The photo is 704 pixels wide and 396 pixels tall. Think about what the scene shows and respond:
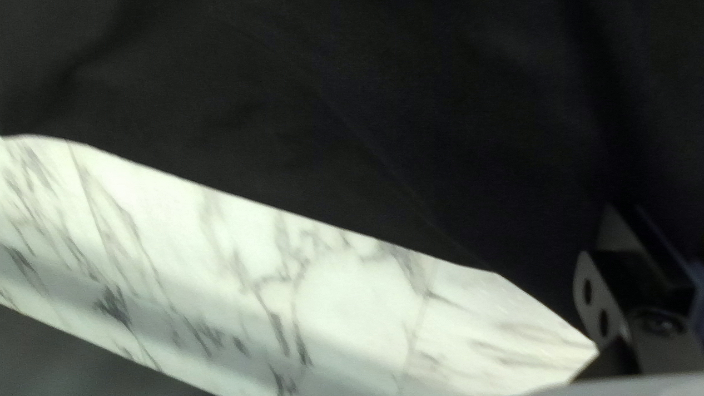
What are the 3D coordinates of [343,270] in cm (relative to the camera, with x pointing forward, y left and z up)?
(46.5, 0.6, -5.6)

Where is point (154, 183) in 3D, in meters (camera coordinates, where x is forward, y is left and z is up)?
(0.487, 0.155, 0.010)

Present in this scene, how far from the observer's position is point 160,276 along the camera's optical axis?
0.585m

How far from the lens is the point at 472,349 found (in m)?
0.466

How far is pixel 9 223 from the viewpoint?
63.2cm

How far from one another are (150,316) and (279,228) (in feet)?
0.875

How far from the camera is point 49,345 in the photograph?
0.801 metres

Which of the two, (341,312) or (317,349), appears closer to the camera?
(341,312)

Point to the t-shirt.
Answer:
(322, 79)

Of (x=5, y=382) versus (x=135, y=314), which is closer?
(x=135, y=314)

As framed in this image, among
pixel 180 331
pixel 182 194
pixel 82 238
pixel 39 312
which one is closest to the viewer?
pixel 182 194

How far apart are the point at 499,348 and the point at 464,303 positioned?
0.053 m

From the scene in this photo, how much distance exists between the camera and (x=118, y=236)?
0.565 m

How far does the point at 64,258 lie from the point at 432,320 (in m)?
0.399

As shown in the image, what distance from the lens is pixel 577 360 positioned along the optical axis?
425 mm

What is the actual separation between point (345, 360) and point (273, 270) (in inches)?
4.78

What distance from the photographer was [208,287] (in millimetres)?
562

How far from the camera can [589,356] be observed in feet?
1.371
